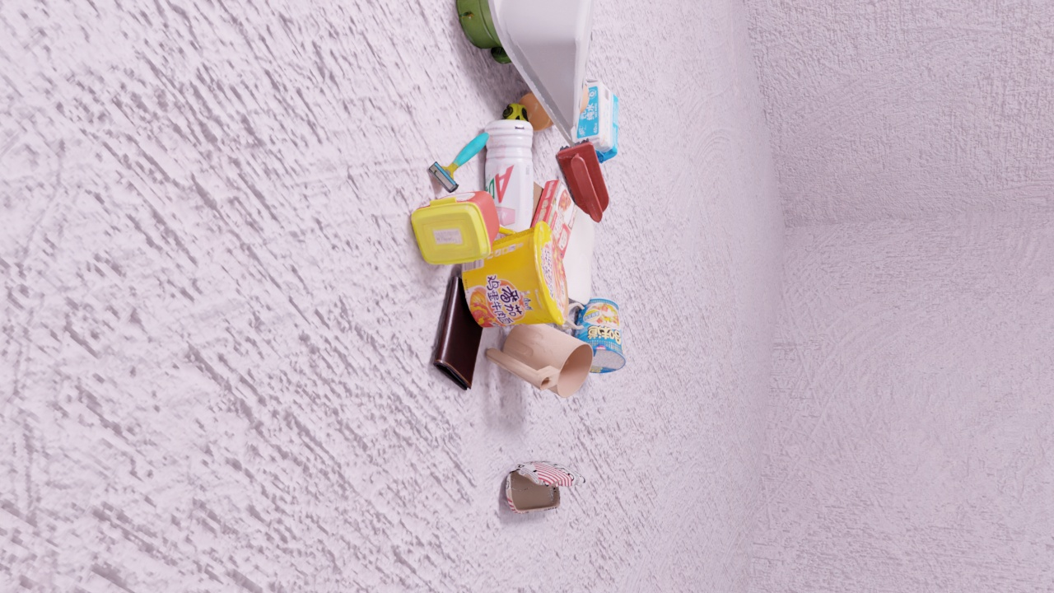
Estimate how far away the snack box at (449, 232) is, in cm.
91.9
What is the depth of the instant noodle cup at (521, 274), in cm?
99.5
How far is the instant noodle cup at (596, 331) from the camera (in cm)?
131.5
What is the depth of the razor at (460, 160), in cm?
98.8
